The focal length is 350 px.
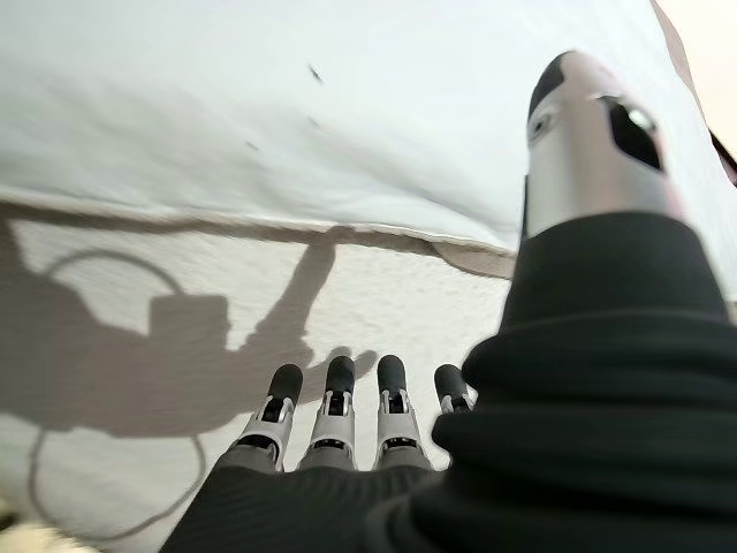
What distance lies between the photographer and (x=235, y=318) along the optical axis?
0.17m

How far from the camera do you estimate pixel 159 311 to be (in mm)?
167

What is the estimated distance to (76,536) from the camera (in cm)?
19.0

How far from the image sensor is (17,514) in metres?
0.19
